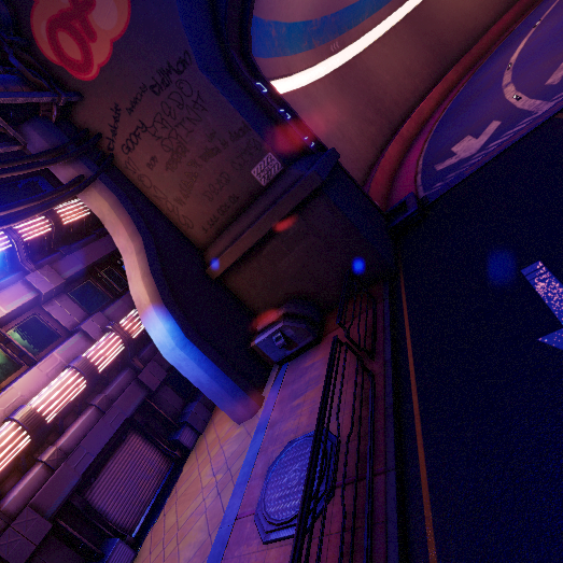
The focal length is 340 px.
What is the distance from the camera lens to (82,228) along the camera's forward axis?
13.6 meters

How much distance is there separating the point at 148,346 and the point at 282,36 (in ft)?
55.4

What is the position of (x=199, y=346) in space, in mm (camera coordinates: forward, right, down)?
(9877, -2335, 1812)

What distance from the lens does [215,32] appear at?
1110 cm

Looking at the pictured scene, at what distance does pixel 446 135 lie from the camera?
19671 mm

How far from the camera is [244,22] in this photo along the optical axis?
12.7 m

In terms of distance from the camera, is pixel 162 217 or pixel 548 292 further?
pixel 162 217

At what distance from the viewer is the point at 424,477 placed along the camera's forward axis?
5.14 metres

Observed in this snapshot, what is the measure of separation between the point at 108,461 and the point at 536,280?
38.5 feet

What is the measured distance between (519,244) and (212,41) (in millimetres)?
10670

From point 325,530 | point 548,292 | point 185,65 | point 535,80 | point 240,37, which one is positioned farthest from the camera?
point 535,80

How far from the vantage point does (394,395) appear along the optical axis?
21.8ft

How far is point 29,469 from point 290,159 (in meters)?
11.1

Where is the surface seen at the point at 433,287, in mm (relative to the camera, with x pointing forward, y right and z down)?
(8668, 3781, 138)

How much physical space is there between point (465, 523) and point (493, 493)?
19.4 inches

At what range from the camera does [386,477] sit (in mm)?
5355

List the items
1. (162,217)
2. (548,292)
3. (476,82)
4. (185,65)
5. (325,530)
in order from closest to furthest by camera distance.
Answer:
1. (325,530)
2. (548,292)
3. (185,65)
4. (162,217)
5. (476,82)

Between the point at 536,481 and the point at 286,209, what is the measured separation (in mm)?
8118

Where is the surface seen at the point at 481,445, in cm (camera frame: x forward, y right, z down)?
(486, 273, 222)

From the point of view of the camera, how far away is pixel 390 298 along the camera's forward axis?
9.60 metres

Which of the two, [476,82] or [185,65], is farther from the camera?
[476,82]

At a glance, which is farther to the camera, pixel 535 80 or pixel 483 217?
pixel 535 80

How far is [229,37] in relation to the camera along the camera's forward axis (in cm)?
1142
